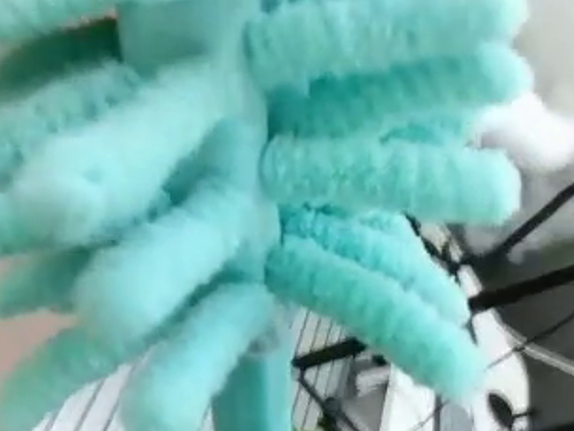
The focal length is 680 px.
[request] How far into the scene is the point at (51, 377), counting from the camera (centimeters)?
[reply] 8.9
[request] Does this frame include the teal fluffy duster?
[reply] yes
